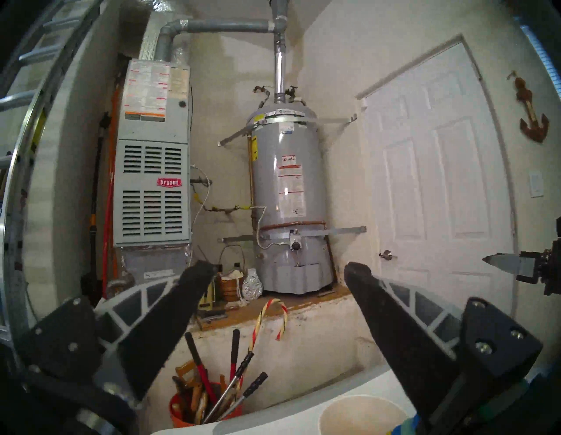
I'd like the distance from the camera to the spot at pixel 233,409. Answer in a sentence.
From the look of it, the spot at pixel 233,409 is 70 centimetres from the camera.
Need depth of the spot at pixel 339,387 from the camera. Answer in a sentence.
The camera is separated from the spot at pixel 339,387 by 36 centimetres.
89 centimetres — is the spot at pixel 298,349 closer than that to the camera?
nope
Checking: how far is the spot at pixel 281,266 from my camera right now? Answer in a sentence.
From the look of it, the spot at pixel 281,266 is 147 centimetres from the camera.
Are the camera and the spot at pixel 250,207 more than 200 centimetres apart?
nope
